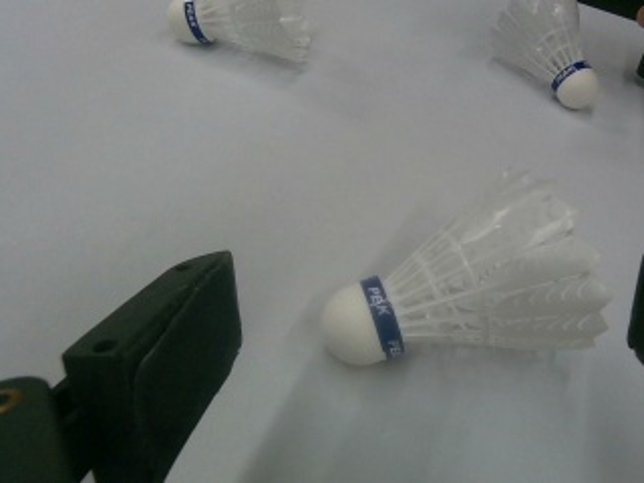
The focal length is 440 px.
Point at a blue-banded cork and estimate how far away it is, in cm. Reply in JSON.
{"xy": [357, 325], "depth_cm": 13.0}
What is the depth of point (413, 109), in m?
0.259
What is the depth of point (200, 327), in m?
0.076
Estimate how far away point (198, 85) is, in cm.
24.1
